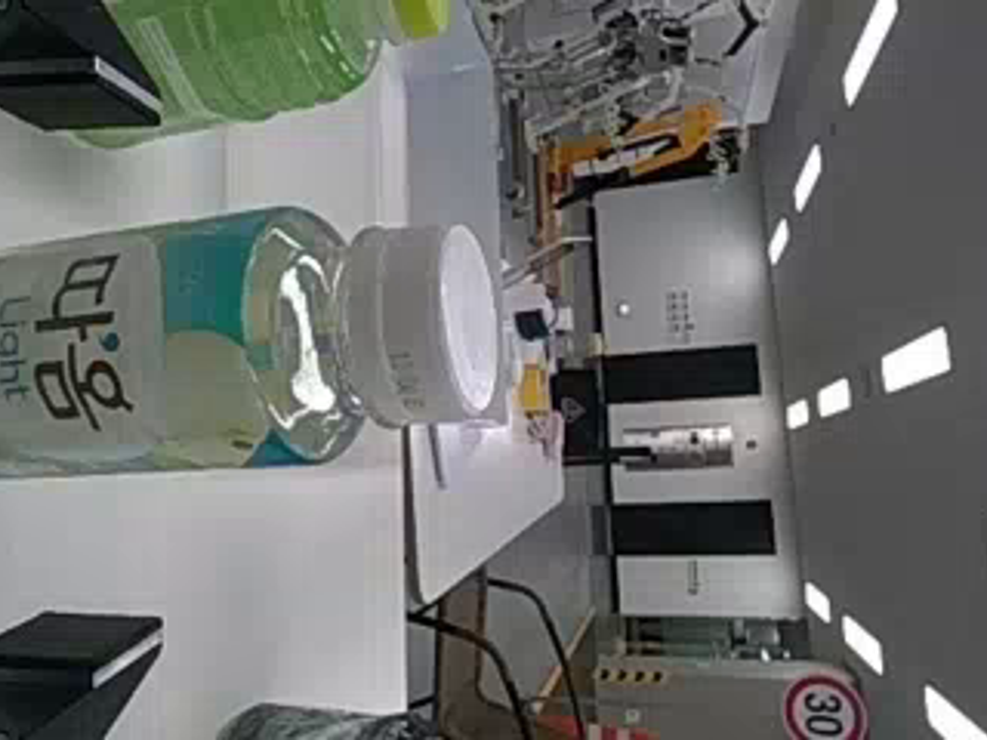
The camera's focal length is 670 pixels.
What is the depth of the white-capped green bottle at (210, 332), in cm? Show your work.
Actual size ≈ 4.9 cm
Edges: (205, 222), (216, 466)
Size in pixels = √((216 - 205)² + (466 - 222)²) = 244 px
Distance = focal length · actual size / size in pixels = 670 · 4.9 / 244 = 13.5 cm
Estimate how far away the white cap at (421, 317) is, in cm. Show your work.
Actual size ≈ 4.0 cm
Edges: (417, 230), (427, 420)
Size in pixels = √((427 - 417)² + (420 - 230)²) = 190 px
Distance = focal length · actual size / size in pixels = 670 · 4.0 / 190 = 14.1 cm
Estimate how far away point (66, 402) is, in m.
0.132
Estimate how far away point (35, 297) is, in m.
0.132
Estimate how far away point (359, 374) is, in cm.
13.7
